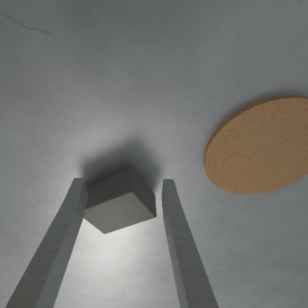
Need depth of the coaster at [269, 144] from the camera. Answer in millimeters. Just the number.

176

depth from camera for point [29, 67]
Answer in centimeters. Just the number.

13.1

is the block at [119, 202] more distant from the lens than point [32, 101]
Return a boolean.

True

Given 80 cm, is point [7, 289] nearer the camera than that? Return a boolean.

True

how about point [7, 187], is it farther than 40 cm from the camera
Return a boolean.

False

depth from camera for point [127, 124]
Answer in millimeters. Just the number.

161

